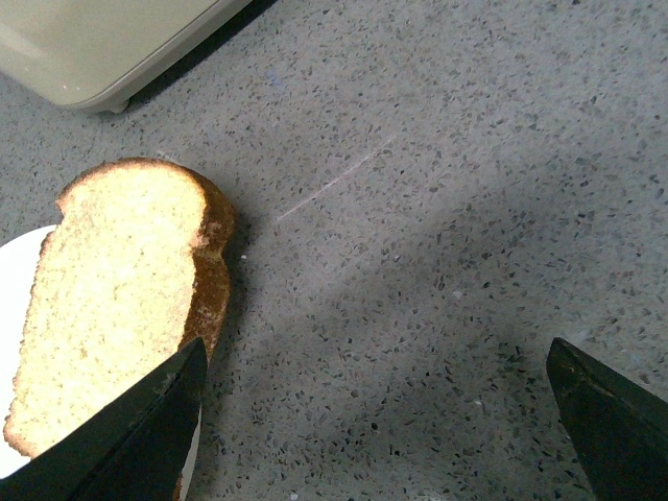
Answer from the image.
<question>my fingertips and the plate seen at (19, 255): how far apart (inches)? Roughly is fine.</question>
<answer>8</answer>
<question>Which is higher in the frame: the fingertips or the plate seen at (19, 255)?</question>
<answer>the plate seen at (19, 255)</answer>
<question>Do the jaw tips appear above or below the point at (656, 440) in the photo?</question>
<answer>above</answer>
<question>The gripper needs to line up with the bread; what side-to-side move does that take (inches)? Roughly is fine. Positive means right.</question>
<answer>-3</answer>
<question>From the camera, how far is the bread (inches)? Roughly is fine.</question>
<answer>6</answer>
